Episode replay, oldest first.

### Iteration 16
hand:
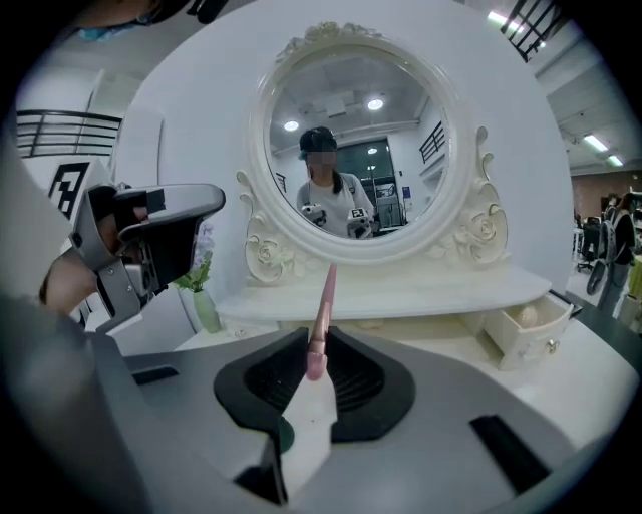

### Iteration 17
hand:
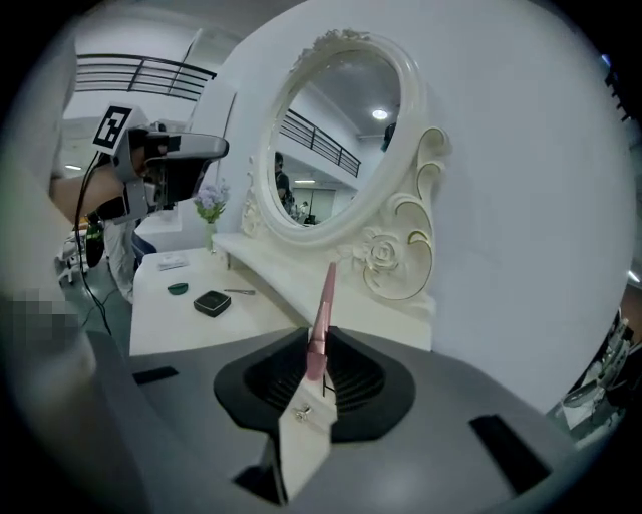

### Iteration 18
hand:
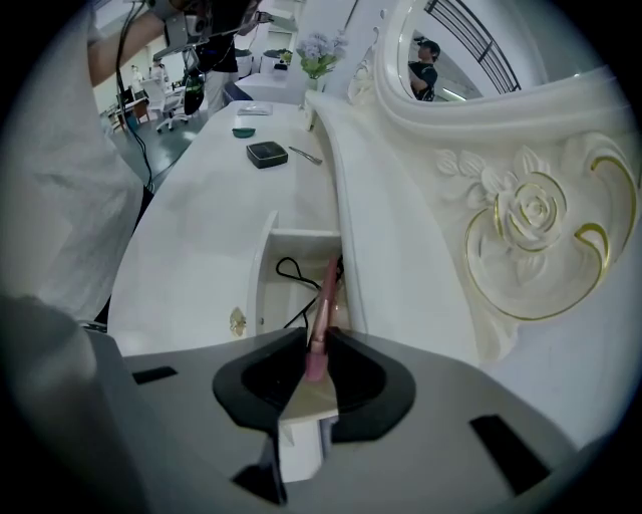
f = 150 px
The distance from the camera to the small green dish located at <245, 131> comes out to 10.8 inches.
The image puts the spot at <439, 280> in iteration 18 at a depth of 5.0 inches.
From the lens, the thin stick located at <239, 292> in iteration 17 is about 14.6 inches away.
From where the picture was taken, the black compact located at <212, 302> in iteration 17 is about 11.1 inches away.
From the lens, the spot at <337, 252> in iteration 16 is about 12.7 inches away.
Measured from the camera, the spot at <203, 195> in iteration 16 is 4.6 inches away.
